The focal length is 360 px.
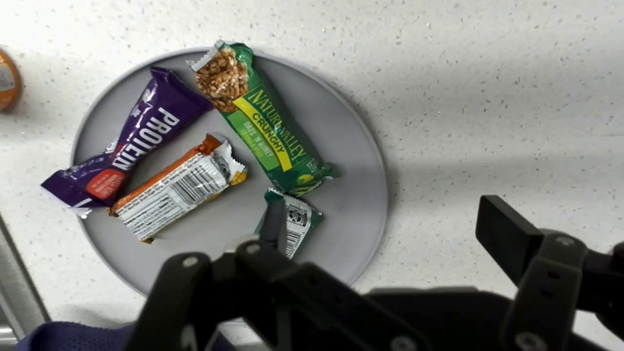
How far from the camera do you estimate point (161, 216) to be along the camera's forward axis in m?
0.289

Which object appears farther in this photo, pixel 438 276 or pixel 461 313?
pixel 438 276

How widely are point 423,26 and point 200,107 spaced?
0.176 m

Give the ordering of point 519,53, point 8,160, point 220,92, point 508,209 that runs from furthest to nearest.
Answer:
1. point 8,160
2. point 519,53
3. point 220,92
4. point 508,209

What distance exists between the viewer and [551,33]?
263 millimetres

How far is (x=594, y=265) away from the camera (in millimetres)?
107

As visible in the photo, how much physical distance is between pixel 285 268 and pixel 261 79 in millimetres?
177

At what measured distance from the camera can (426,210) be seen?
1.069 ft

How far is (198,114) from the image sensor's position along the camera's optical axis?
0.901ft

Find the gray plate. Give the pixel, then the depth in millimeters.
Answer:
(353, 204), 315 millimeters

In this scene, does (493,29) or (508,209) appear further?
(493,29)

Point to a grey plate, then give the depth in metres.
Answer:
[352,161], 0.297 metres

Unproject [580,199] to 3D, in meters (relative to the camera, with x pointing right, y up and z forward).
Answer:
(0.240, -0.026, 0.323)

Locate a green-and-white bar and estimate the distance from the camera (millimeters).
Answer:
[298,220], 303 millimeters

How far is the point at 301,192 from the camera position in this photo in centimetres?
30.5

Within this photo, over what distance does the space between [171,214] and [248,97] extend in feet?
0.389

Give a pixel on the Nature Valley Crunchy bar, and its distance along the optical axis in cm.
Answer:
(268, 131), 26.0 cm

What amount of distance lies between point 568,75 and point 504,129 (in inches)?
2.35

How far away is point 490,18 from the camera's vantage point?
258 millimetres

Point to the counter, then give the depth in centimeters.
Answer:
(468, 122), 29.1 centimeters

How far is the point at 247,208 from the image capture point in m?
0.319

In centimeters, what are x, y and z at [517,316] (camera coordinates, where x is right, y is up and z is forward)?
(4.3, -3.1, 7.5)
